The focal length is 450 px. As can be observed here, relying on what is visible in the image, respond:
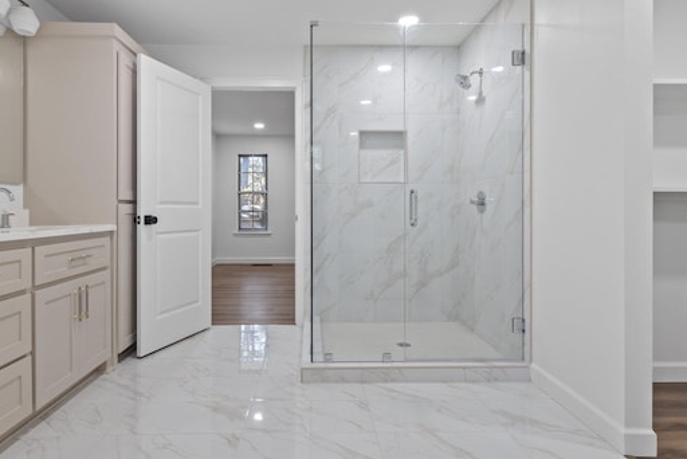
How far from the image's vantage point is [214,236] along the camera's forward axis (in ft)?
26.5

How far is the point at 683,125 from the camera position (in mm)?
2501

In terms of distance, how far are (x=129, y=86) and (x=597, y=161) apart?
2.72 m

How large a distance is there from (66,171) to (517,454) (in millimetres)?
2774

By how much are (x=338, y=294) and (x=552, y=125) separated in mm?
1657

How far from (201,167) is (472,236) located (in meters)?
2.08

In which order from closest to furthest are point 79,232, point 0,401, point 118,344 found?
point 0,401 → point 79,232 → point 118,344

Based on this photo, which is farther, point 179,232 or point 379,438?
point 179,232

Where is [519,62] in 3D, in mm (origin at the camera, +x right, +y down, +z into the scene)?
(1050, -1000, 2700)

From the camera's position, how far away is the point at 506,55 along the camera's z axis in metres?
2.79

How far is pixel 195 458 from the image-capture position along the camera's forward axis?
176 centimetres

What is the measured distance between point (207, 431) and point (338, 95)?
82.6 inches

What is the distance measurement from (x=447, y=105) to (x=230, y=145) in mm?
5905

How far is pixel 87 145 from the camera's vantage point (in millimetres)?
2638

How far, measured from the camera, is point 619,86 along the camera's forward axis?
1.86 metres

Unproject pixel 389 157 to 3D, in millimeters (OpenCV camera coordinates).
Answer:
(302, -476, 2969)

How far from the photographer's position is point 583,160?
83.8 inches

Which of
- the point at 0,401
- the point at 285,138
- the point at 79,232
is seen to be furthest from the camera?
the point at 285,138

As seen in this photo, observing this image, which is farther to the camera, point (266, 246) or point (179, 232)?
point (266, 246)

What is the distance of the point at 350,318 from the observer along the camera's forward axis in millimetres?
3042

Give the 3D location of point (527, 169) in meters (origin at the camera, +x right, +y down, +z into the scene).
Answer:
(1.08, -0.35, 2.67)

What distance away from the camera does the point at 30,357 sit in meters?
1.89
